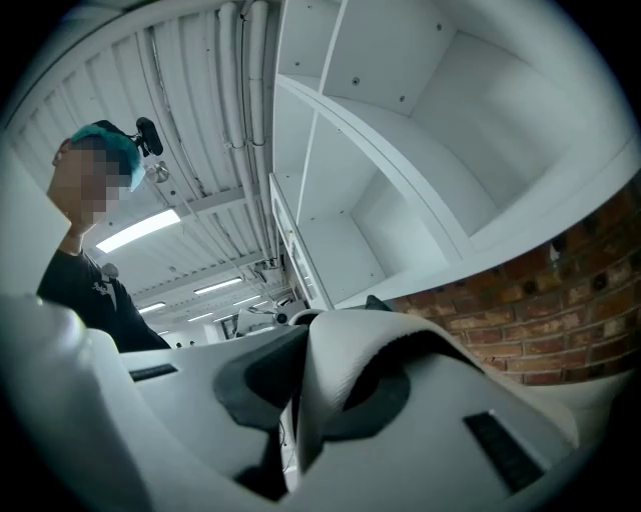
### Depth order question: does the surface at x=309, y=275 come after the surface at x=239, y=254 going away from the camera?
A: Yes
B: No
B: No

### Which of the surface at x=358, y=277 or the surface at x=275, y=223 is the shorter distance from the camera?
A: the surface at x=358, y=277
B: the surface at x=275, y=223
A: the surface at x=358, y=277

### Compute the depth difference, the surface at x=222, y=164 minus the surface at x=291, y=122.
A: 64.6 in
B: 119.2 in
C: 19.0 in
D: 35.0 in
D: 35.0 in

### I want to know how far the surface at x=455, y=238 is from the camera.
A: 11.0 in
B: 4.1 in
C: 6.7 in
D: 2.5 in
B: 4.1 in

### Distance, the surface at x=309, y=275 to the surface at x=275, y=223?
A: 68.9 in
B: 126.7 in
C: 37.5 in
A: 68.9 in

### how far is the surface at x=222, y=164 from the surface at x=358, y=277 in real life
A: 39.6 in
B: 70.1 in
B: 70.1 in

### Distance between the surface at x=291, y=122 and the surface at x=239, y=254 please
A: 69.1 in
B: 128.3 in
B: 128.3 in

